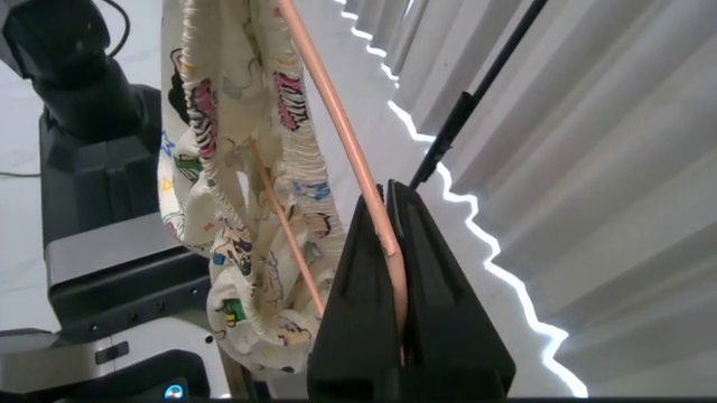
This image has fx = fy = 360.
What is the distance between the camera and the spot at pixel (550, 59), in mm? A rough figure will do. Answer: 1132 mm
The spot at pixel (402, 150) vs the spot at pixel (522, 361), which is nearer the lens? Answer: The spot at pixel (522, 361)
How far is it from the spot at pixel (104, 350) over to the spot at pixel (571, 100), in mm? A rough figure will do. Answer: 1289 mm
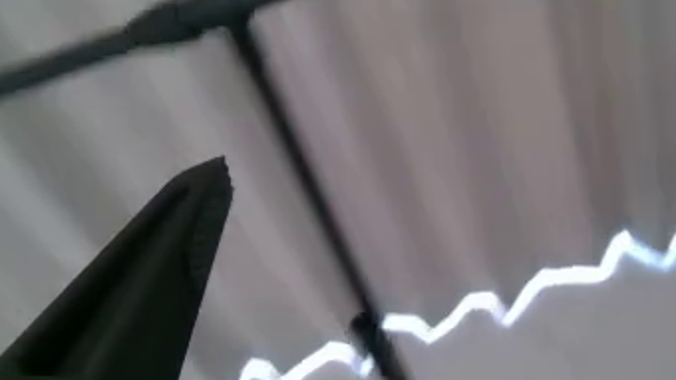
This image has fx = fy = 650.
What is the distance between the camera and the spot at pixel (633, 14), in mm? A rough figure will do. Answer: 1092 mm
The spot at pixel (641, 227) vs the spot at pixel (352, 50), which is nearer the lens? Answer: The spot at pixel (352, 50)
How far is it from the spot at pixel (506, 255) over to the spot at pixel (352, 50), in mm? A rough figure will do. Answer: 604 mm
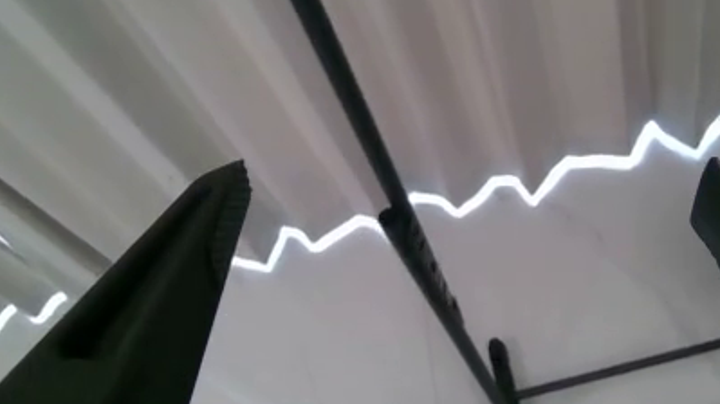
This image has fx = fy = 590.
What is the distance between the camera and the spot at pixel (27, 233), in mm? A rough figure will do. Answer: 1416 mm
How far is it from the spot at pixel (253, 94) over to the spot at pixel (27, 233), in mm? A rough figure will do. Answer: 666 mm
